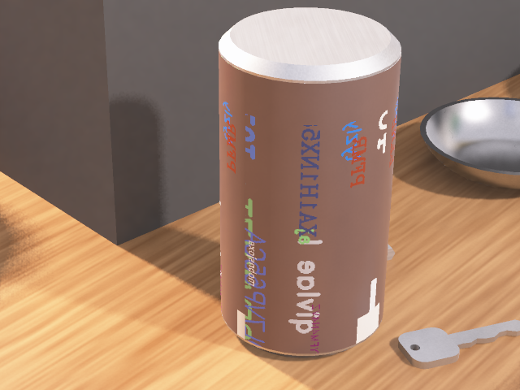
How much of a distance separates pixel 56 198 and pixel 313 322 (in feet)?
0.56

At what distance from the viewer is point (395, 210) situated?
1.852ft

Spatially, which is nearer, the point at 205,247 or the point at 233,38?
the point at 233,38

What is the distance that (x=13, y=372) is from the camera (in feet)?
1.48

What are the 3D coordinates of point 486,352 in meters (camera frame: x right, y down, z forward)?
(0.089, 0.062, 0.465)

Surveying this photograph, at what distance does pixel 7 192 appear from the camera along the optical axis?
1.893 ft

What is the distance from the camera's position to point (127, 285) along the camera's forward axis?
19.86 inches

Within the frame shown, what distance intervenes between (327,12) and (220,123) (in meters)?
0.06

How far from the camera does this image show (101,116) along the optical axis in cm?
50.8

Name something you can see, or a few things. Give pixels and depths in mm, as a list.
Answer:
- key (447, 346): 462 mm

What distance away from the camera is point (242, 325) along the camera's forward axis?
460mm

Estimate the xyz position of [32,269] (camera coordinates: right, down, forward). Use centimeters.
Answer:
(-9.9, 3.2, 51.5)

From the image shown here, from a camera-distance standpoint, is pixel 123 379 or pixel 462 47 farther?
pixel 462 47

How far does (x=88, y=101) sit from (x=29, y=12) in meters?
0.05

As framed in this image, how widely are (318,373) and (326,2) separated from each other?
0.656ft

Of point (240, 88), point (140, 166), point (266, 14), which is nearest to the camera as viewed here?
point (240, 88)

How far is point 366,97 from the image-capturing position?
16.11 inches

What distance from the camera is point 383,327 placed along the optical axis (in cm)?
47.9
